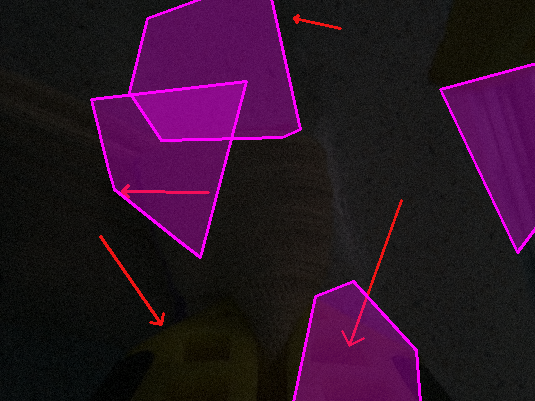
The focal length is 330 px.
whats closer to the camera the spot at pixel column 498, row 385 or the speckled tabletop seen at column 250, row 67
speckled tabletop seen at column 250, row 67
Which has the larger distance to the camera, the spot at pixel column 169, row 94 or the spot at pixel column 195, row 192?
spot at pixel column 169, row 94
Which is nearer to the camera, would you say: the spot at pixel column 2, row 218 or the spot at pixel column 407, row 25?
spot at pixel column 2, row 218
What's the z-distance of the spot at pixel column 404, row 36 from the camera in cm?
15.7
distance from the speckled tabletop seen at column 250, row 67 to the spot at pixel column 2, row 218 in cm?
10.7
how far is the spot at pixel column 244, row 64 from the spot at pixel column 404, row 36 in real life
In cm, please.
8.2
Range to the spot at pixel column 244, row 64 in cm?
13.7
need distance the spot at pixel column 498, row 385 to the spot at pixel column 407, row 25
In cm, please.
18.2
